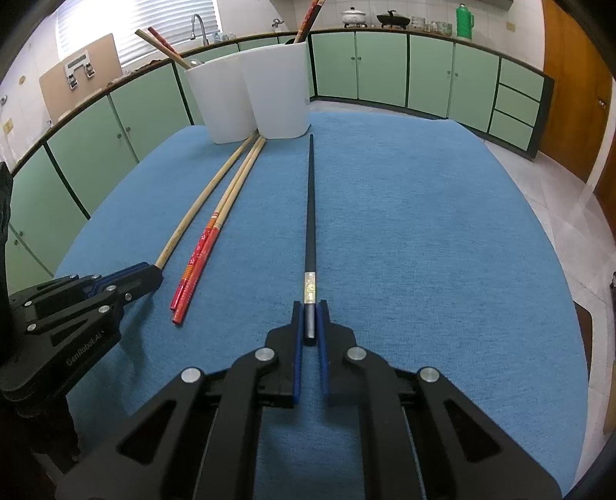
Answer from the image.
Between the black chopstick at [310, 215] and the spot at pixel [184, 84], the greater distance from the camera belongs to the spot at pixel [184, 84].
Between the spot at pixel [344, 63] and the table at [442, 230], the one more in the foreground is the table at [442, 230].
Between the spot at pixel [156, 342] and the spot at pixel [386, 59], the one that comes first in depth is the spot at pixel [156, 342].
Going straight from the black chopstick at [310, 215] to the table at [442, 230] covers 100 mm.
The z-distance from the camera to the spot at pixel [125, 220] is 214 mm.
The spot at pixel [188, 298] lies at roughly 137 mm from the camera.
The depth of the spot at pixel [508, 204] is 165 mm.
